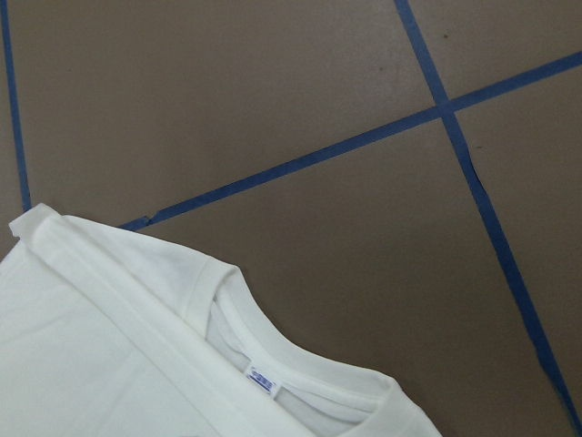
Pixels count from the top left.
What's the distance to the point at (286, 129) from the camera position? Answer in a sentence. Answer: That's 35.3 cm.
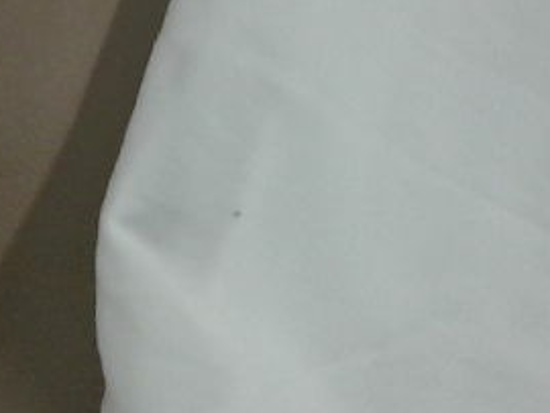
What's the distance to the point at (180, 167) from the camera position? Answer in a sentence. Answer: That's 18.0 cm.
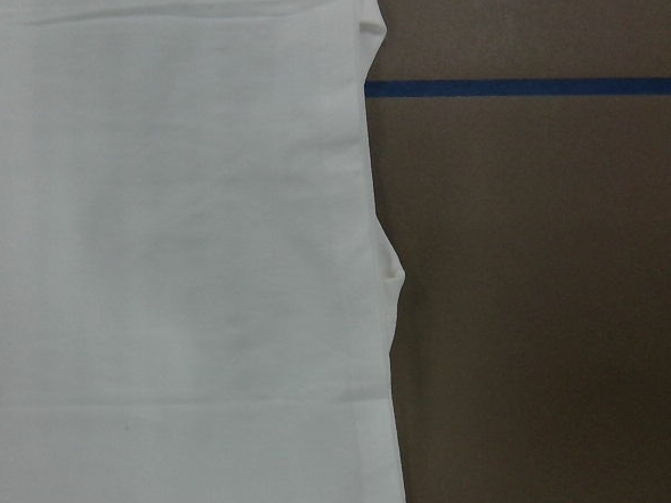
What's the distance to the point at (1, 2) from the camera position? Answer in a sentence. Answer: That's 32.2 cm.
